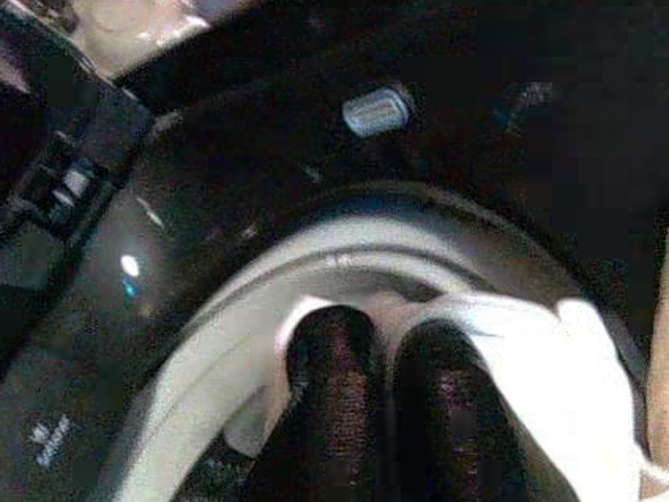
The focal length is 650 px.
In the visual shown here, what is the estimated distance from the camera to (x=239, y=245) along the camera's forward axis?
0.458 metres

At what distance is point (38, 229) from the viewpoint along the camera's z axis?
43.0 centimetres

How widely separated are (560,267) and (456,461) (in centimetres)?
25.3

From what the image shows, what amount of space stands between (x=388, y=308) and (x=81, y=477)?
0.434 metres

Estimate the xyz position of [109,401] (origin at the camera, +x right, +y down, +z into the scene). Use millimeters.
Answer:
(-168, 113, 474)

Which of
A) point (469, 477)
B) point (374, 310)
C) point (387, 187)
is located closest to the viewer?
point (469, 477)

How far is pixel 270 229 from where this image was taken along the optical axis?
1.457ft

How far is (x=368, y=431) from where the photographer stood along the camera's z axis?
69mm

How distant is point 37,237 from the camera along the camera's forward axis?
429mm

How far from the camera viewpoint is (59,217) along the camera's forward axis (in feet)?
1.430

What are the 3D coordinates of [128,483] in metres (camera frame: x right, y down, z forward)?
(-0.170, 0.192, 0.519)

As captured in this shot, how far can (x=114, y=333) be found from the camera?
473 mm

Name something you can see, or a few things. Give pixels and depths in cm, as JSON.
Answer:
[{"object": "drum", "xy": [199, 316], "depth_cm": 48.6}]

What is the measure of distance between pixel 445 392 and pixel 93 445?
1.486 ft

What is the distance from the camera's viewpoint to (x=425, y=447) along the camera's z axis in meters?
0.069

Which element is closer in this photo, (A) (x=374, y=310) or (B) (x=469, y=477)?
(B) (x=469, y=477)

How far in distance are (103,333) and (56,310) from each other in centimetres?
3.7

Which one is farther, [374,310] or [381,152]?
[381,152]
